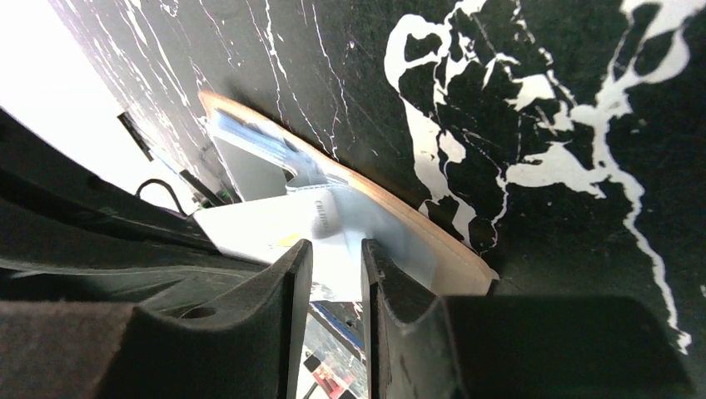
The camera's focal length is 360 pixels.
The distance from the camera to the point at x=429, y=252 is 11.8 cm.
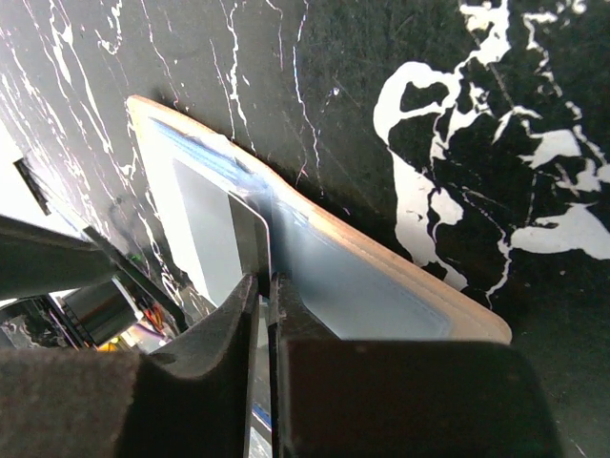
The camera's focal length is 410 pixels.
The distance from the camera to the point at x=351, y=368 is 3.3 cm.
